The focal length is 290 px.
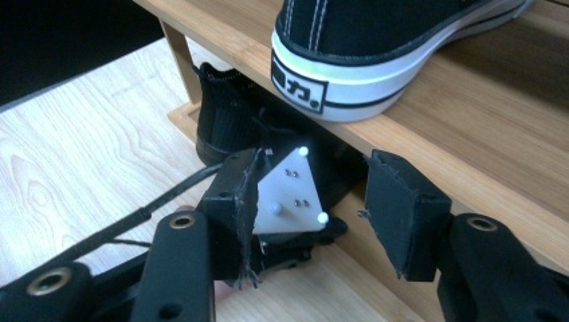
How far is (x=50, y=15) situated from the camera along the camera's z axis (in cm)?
83.5

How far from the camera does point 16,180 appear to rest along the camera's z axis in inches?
13.69

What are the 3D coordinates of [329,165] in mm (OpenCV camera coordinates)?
(42, 5, 267)

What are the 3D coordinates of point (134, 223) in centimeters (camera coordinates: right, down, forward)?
(-10.4, 4.4, 20.2)

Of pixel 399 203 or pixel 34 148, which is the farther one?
pixel 34 148

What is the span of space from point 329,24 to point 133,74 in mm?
446

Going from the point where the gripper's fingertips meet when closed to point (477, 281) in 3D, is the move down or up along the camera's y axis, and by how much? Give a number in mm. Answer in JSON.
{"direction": "down", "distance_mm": 17}

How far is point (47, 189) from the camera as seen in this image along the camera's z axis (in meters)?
0.34

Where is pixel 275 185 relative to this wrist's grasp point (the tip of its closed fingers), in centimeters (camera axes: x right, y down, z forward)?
(-1.4, 0.8, 5.8)

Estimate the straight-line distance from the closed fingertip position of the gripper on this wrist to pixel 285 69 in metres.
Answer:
0.05

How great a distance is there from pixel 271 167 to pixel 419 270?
11.8 cm

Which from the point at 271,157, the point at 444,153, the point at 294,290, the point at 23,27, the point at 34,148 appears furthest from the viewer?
the point at 23,27

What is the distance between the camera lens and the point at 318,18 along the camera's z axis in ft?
0.35

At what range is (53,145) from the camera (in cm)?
37.8

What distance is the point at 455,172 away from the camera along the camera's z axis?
0.12 metres

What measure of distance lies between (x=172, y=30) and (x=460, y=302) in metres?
0.35

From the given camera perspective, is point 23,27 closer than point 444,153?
No

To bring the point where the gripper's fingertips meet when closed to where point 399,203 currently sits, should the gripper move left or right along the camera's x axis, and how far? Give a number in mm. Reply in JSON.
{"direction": "right", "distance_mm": 23}

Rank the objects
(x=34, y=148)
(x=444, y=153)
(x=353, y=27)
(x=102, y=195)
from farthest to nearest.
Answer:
1. (x=34, y=148)
2. (x=102, y=195)
3. (x=444, y=153)
4. (x=353, y=27)

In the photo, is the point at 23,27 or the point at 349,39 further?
the point at 23,27

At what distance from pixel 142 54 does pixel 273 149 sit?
0.40 m

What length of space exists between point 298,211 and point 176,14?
158 mm

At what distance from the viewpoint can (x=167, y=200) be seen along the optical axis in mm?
195

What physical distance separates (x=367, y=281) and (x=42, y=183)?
1.254 ft

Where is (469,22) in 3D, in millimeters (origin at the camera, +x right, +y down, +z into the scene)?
(98, -73, 153)

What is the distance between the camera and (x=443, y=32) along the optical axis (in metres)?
0.14

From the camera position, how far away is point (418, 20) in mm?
117
